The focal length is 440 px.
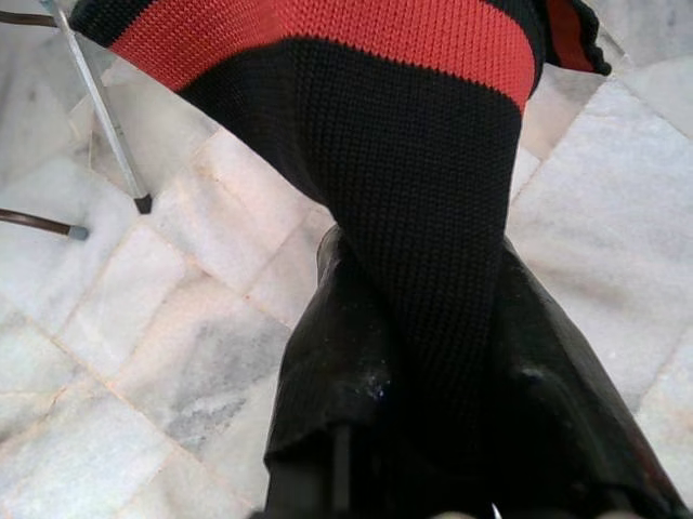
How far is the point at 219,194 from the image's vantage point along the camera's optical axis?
0.83 m

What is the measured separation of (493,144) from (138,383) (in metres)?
0.80

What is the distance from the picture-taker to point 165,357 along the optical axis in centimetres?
73.8

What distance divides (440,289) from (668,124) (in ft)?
3.12

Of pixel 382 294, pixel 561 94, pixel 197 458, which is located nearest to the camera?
pixel 382 294

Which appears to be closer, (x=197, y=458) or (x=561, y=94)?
(x=197, y=458)

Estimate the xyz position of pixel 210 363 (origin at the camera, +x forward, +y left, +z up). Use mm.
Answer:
(724, 224, -180)

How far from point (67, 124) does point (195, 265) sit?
45.9 cm

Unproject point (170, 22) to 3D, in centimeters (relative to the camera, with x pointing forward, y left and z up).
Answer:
(7.3, 2.9, 3.9)

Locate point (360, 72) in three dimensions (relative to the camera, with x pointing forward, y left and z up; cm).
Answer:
(5.8, -0.2, 2.4)

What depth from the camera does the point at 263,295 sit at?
2.462 feet

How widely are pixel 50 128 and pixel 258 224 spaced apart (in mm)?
532

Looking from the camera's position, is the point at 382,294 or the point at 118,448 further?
the point at 118,448

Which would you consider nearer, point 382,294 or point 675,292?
point 382,294

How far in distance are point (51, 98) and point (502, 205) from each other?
116.6 cm

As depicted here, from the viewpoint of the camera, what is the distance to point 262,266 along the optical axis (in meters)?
0.77

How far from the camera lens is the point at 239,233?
794mm

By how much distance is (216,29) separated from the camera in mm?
73

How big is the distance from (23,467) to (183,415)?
0.902ft

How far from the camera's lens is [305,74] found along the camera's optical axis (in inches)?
2.37

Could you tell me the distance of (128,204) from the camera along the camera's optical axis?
843 mm

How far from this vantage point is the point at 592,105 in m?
0.81

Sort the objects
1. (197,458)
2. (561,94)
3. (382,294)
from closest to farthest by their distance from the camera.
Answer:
(382,294), (197,458), (561,94)
